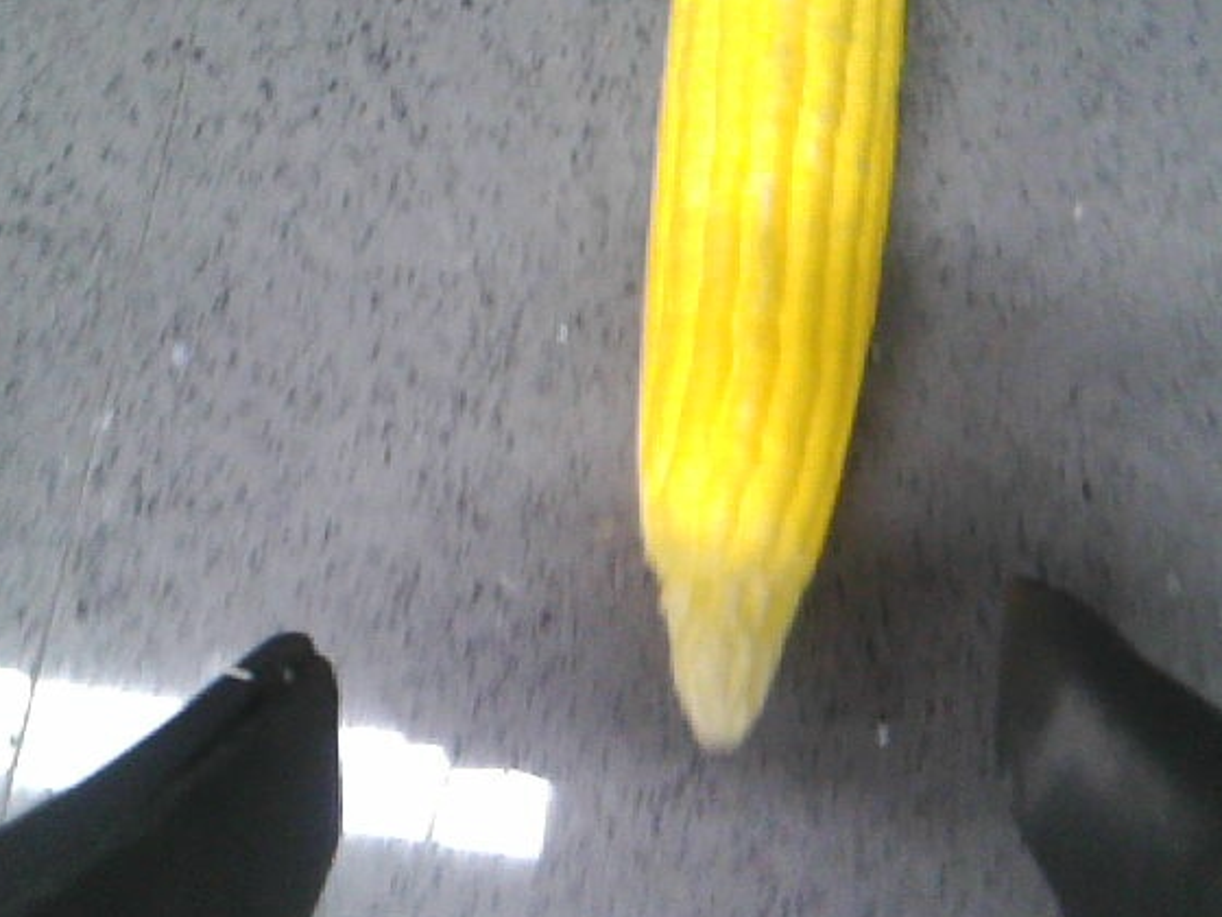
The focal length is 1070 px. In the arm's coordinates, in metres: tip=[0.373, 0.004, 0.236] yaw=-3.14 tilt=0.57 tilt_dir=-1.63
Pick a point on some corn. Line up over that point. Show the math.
Corn: at (777, 116)
Where the gripper would land: (658, 674)
Gap right in the picture ≈ 0.024 m
Gap up in the picture ≈ 0.105 m
Picture right, in the arm's axes = (cos(yaw), sin(yaw)) = (cos(-3.14), sin(-3.14)) = (-1.000, -0.002)
Picture up, in the arm's axes = (-sin(yaw), cos(yaw)) = (0.002, -1.000)
Move = gap right × picture right + gap up × picture up = 0.024 × (-1.000, -0.002) + 0.105 × (0.002, -1.000) = (-0.024, -0.105) m
Target = tip + move = (0.373, 0.004) + (-0.024, -0.105) = (0.349, -0.101) m
Length of the move = √((-0.024)² + (-0.105)²) = 0.108 m
Already lined up (within 0.02 m)? 0.108 ≥ 0.02, so no
